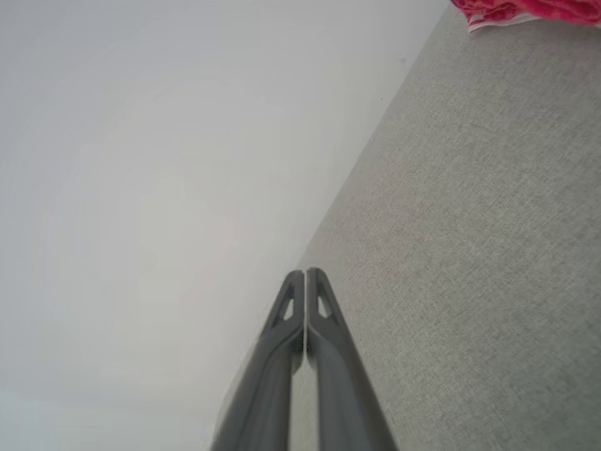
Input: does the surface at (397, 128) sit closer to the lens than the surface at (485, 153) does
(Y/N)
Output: N
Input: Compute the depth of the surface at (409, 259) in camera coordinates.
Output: 22.3 cm
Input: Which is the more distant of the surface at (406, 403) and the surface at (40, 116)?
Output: The surface at (40, 116)
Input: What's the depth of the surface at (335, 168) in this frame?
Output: 58.7 cm
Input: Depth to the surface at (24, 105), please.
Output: 42.1 cm
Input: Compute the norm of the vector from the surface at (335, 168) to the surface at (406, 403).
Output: 45.5 cm
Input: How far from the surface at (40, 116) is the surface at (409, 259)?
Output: 53.7 cm
